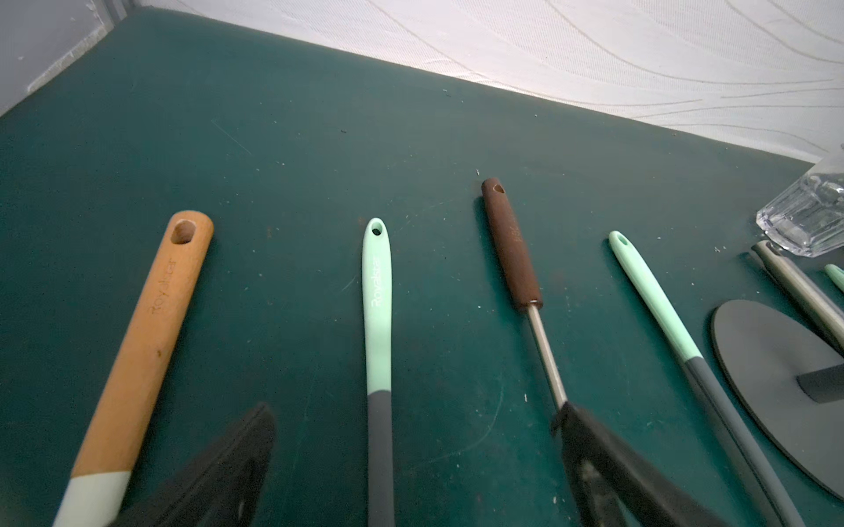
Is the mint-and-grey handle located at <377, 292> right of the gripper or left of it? Left!
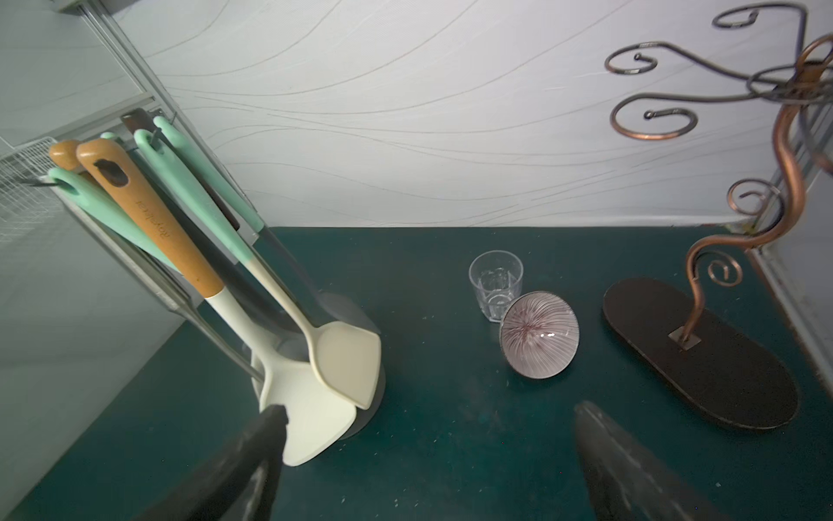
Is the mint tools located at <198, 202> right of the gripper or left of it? Left!
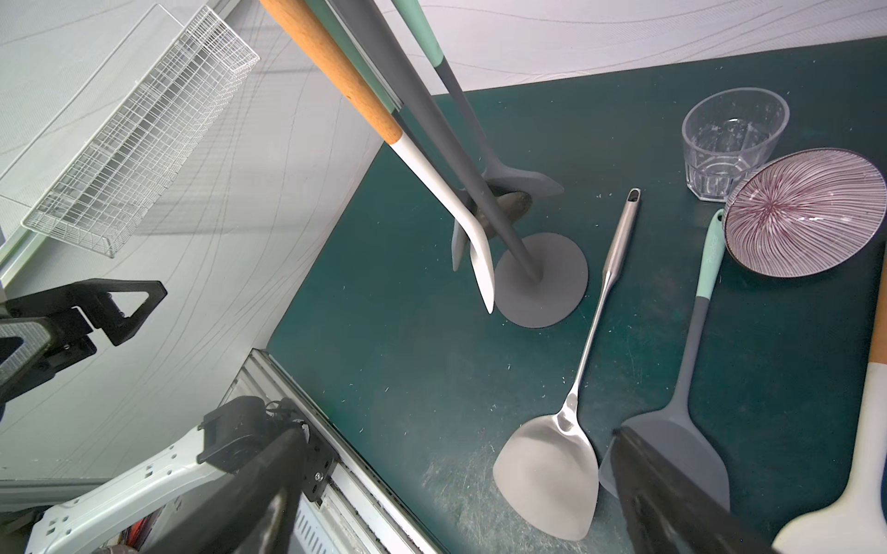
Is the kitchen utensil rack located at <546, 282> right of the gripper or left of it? Right!
